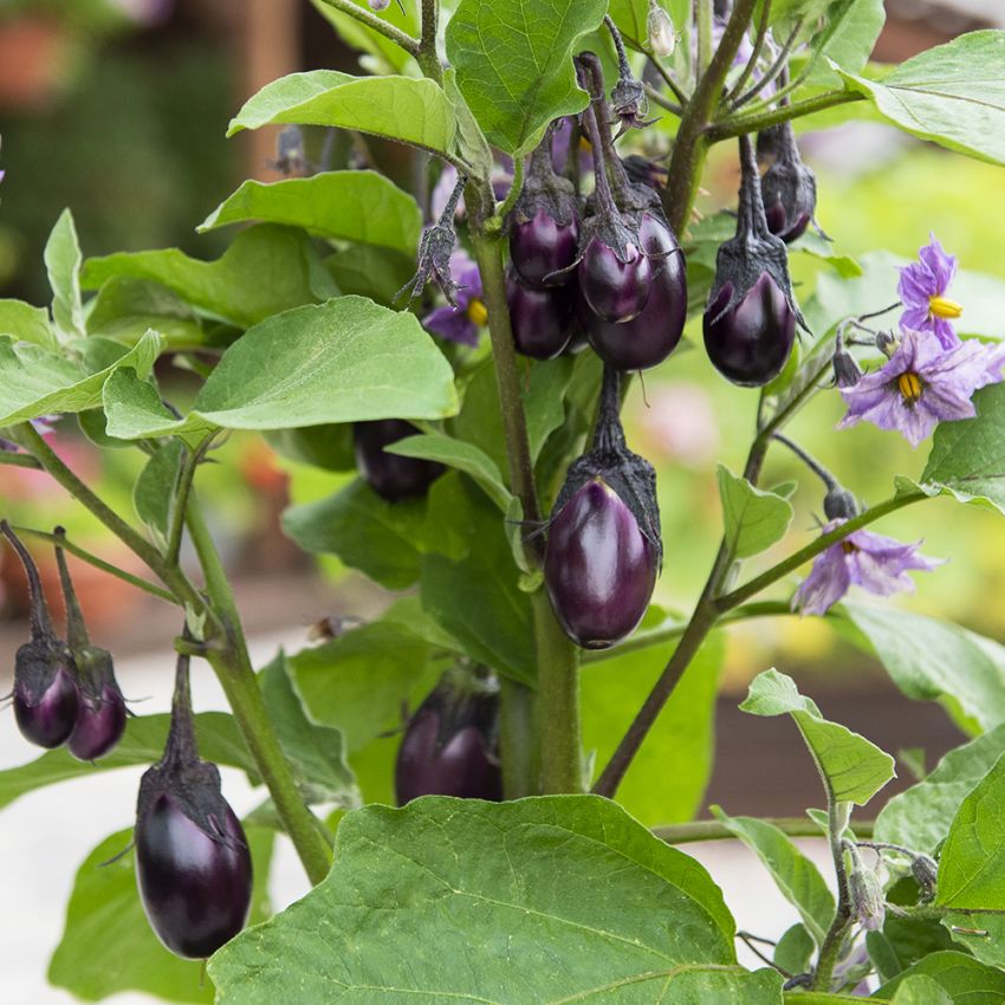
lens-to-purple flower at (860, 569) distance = 27.9 inches
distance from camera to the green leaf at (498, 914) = 23.8 inches
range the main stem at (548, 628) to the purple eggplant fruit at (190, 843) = 5.1 inches
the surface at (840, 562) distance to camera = 27.7 inches
